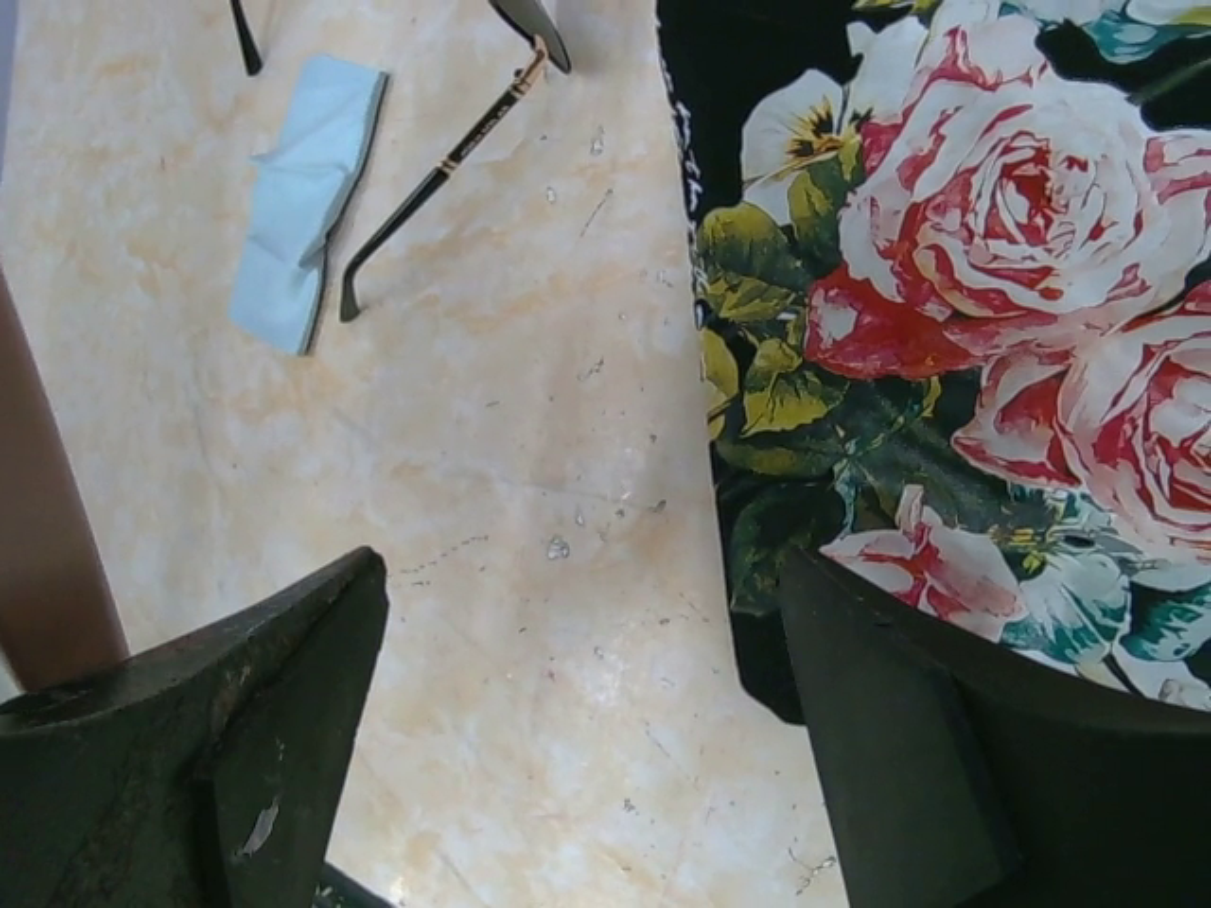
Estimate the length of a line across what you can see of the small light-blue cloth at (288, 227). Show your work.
Actual size ~ 13.2 cm
Edge pixels: (256, 335), (339, 62)
Size in pixels = sqrt((339 - 256)**2 + (335 - 62)**2) = 285 px
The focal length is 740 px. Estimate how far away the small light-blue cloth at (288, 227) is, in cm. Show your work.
Depth = focal length * actual size / size in pixels = 740 * 13.2 / 285 = 34.3 cm
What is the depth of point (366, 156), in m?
0.321
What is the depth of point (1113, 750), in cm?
5.5
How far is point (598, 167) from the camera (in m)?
0.262
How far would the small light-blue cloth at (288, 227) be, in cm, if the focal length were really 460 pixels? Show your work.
Depth = focal length * actual size / size in pixels = 460 * 13.2 / 285 = 21.3 cm
